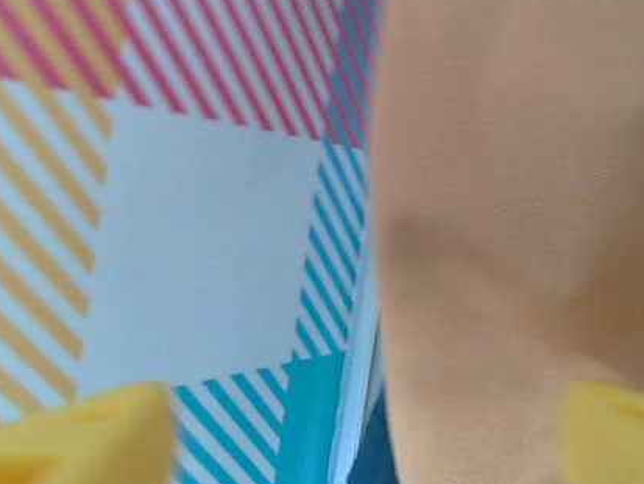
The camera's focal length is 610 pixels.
To point right at the tan cloth seen at x=621, y=141, I need to shift 3.9 centimetres right and 3.7 centimetres up.
Ignoring sideways offset, the tan cloth seen at x=621, y=141 is ahead of the fingertips along the gripper's pointing direction by 1.8 centimetres.
